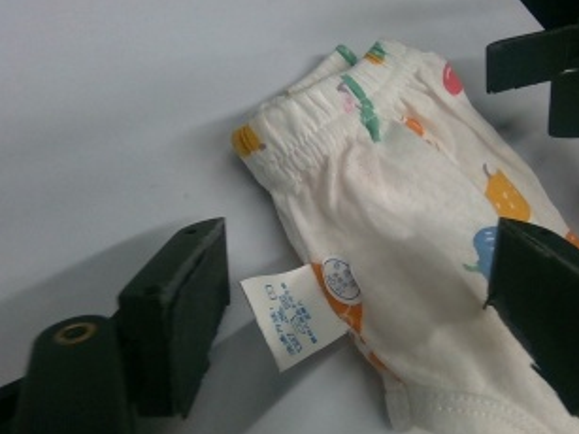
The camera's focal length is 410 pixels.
the depth at the spot at pixel (300, 57)?
Maybe 17.6 cm.
Taking depth into account, what's the distance between the white care label at (287, 317) and the spot at pixel (400, 300)?
~3.3 cm
Which one is deeper in the image, the spot at pixel (293, 100) or the spot at pixel (266, 327)?
The spot at pixel (293, 100) is farther.
Could you estimate how far the spot at pixel (304, 414) is from the camera?
The camera is 10.6 cm from the spot at pixel (304, 414).
If you measured straight from the spot at pixel (429, 33) to the spot at pixel (293, 100) with a ruler, what would you get?
Roughly 16.8 cm in a straight line.
How far off is the white care label at (287, 317) from whoever took this picture?
It's roughly 9.7 cm from the lens.
distance from camera to the spot at pixel (400, 300)?
It's about 10.9 cm away.
